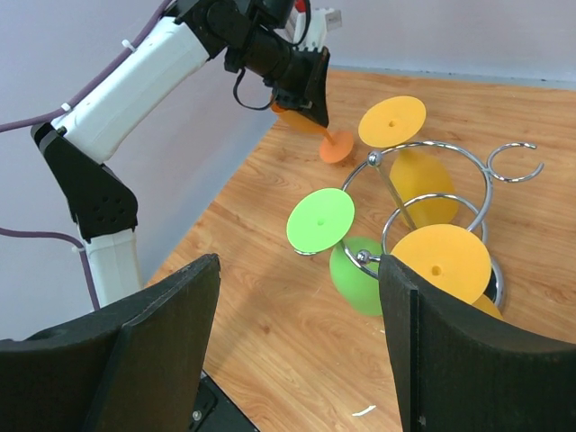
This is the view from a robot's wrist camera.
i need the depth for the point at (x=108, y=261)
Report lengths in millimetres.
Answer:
488mm
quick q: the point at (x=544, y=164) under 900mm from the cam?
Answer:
Yes
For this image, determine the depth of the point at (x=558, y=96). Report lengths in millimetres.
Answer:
597mm
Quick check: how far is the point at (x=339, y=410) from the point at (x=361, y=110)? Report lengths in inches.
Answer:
23.0in
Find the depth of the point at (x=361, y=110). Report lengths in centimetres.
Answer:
82.1cm
